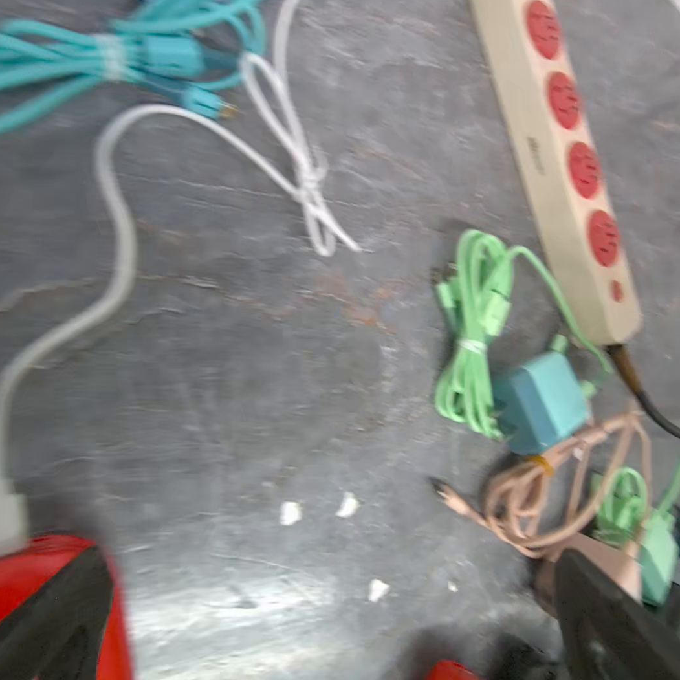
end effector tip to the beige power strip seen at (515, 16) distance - 32 centimeters
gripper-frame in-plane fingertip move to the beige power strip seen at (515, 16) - 11 centimeters to the right, 13 centimeters up
